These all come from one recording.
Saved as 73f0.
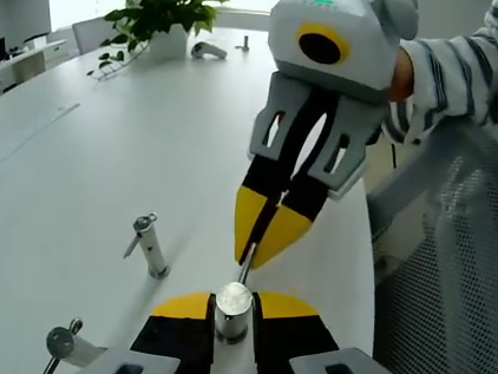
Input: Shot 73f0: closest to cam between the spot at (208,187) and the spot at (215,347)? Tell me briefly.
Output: I'd say the spot at (215,347).
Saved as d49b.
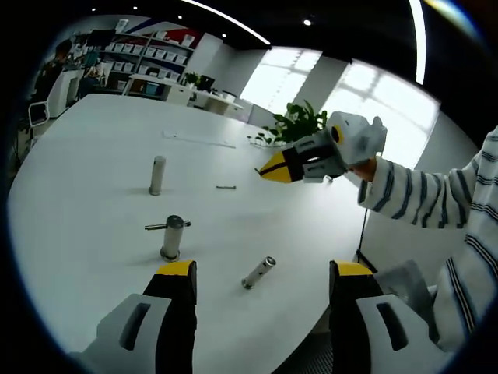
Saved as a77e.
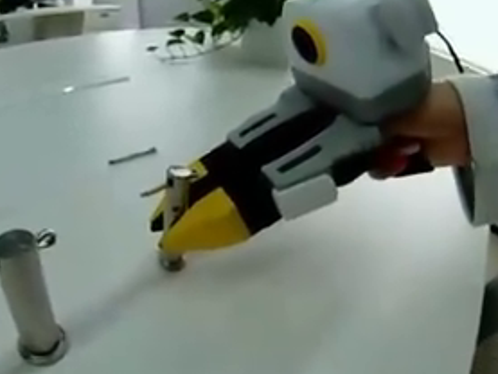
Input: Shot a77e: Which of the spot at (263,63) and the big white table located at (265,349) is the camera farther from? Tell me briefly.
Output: The spot at (263,63) is the more distant one.
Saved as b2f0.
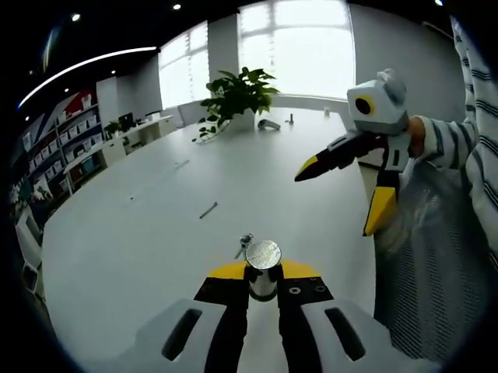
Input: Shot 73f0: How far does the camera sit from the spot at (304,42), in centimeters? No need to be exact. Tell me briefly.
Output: 11 cm, roughly.
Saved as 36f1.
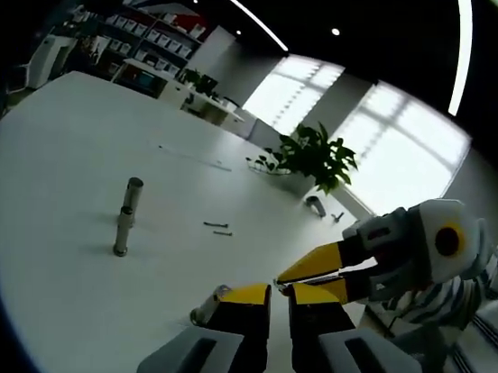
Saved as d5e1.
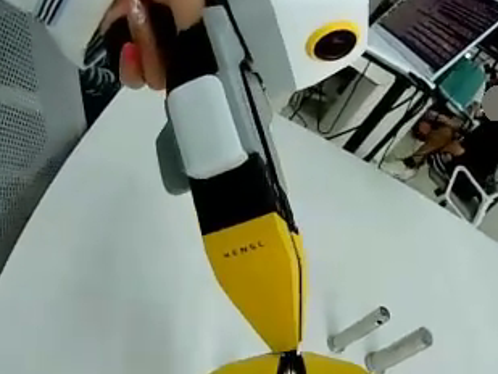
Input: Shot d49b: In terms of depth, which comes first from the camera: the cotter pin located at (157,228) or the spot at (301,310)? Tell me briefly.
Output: The cotter pin located at (157,228) is nearer the lens.
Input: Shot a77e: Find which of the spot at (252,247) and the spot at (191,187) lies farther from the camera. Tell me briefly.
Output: The spot at (252,247), it's more distant.
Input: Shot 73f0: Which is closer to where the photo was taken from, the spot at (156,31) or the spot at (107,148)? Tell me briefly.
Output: The spot at (107,148) is the nearer one.
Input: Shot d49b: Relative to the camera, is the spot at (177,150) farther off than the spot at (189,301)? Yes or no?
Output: Yes.
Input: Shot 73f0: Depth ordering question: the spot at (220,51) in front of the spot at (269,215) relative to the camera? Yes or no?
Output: No.
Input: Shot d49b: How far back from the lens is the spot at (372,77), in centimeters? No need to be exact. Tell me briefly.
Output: Close to 175 cm.
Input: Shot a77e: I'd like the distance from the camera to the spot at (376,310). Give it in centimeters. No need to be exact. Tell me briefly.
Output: Close to 22 cm.
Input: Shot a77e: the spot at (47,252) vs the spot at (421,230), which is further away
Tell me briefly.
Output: It would be the spot at (421,230).
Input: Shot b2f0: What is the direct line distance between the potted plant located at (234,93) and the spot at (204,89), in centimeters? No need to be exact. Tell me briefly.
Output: It's about 264 cm.
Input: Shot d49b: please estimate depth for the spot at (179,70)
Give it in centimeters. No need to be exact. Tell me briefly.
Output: The camera is 346 cm from the spot at (179,70).
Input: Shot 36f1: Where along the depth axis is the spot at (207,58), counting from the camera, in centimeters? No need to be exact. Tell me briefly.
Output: 434 cm.
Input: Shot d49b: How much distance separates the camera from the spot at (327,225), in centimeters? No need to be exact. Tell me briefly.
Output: It's roughly 47 cm from the lens.
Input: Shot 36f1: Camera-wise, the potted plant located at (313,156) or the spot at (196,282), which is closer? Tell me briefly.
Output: I'd say the spot at (196,282).
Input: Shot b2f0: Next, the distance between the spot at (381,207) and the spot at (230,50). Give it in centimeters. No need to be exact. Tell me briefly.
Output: 301 cm or so.
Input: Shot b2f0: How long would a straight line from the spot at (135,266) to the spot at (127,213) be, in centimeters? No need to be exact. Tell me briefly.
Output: My estimate is 18 cm.
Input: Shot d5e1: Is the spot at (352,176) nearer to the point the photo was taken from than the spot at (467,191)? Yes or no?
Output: Yes.
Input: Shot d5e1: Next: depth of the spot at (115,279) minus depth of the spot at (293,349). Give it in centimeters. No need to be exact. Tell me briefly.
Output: The spot at (115,279) is farther by 11 cm.
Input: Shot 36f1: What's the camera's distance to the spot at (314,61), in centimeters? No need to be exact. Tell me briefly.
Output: About 318 cm.
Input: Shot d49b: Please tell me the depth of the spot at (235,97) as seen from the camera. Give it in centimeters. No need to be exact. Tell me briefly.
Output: About 351 cm.
